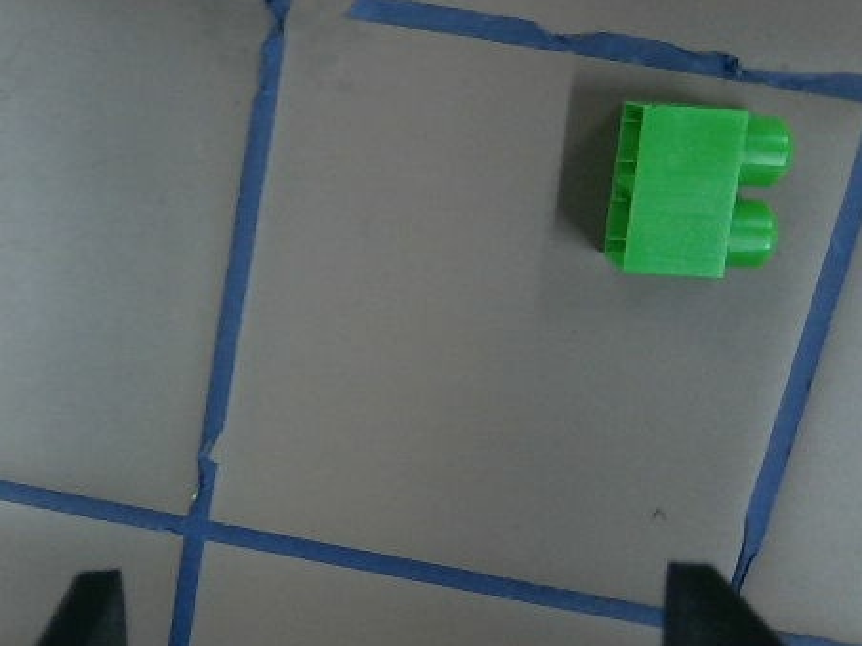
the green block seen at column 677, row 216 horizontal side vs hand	right
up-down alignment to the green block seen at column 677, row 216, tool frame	up 58 millimetres
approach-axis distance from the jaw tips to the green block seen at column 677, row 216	172 millimetres
